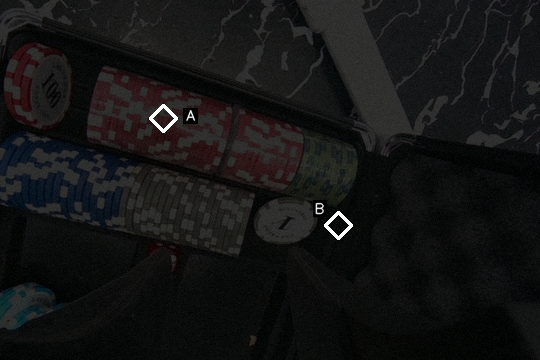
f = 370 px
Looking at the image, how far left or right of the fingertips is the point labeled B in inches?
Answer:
right: 2.5
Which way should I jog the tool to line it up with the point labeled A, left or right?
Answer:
left
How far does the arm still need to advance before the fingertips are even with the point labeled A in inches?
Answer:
2.7
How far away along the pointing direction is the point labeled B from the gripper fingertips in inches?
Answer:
2.0
